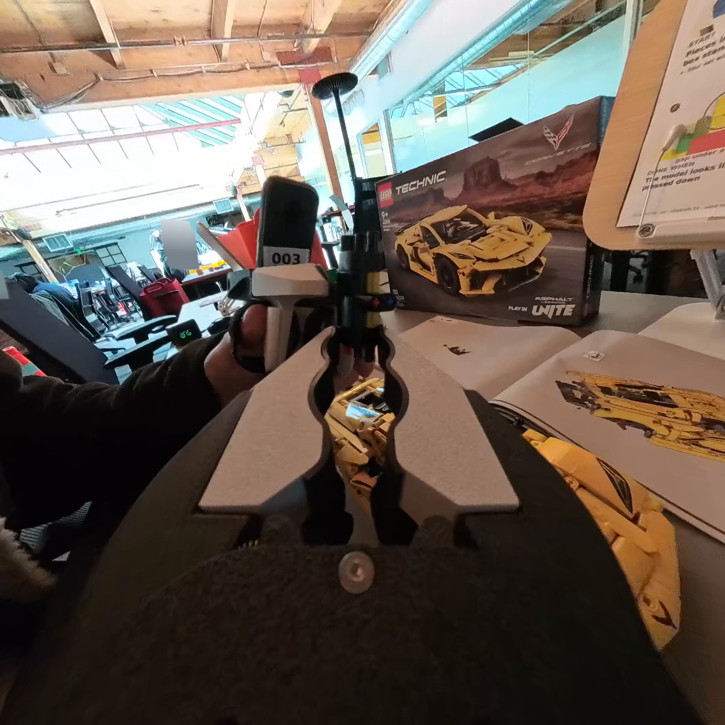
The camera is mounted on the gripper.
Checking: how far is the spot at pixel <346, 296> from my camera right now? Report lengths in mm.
It's roughly 126 millimeters from the lens.
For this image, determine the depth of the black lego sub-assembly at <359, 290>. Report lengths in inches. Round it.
Estimated at 5 inches.
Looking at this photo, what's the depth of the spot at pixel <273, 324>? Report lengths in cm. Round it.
The spot at pixel <273, 324> sits about 16 centimeters away.
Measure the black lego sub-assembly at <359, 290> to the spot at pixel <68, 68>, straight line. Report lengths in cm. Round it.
It comes to 576 centimeters.
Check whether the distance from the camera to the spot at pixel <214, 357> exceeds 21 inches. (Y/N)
N
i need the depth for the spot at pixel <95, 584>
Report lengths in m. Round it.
The camera is 0.05 meters from the spot at pixel <95, 584>.
